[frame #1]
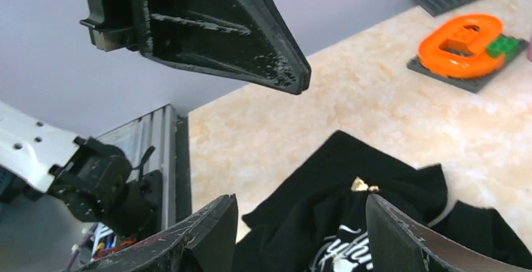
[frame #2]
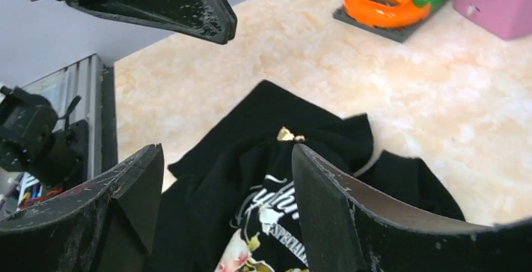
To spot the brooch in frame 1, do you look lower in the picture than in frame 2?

yes

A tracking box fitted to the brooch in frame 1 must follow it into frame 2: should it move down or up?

up

